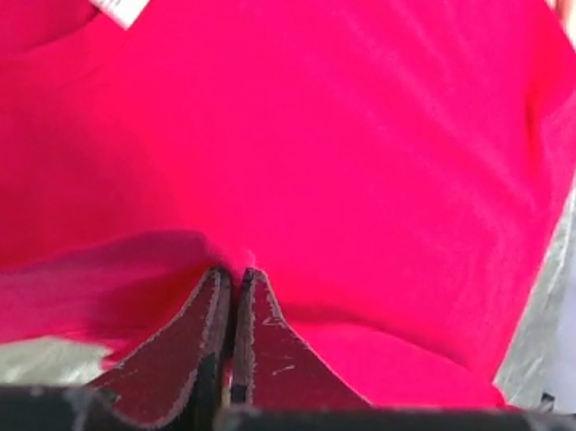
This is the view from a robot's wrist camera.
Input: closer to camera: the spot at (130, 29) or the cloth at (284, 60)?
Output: spot at (130, 29)
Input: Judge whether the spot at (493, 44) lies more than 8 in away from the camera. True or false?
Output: True.
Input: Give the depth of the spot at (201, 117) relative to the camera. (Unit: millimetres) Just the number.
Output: 316
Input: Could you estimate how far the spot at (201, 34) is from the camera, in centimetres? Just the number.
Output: 30
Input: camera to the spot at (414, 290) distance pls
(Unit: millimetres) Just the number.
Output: 510
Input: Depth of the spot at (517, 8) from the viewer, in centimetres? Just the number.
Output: 51
